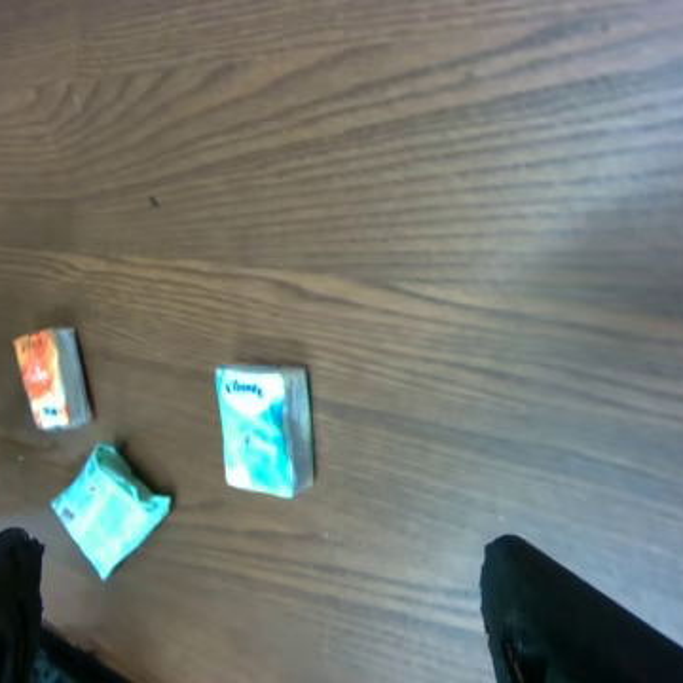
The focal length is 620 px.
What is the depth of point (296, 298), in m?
0.363
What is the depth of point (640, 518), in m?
0.281
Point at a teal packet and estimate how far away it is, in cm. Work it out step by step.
Location: (107, 509)
Edge pixels: (73, 482), (141, 543)
Apparent size = sqrt((141 - 73)^2 + (543 - 482)^2) = 91 px
Physical size ≈ 7.1 cm
Distance from the camera = focal length * physical size / apparent size = 620 * 7.1 / 91 = 48.4 cm
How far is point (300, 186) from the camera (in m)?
0.348
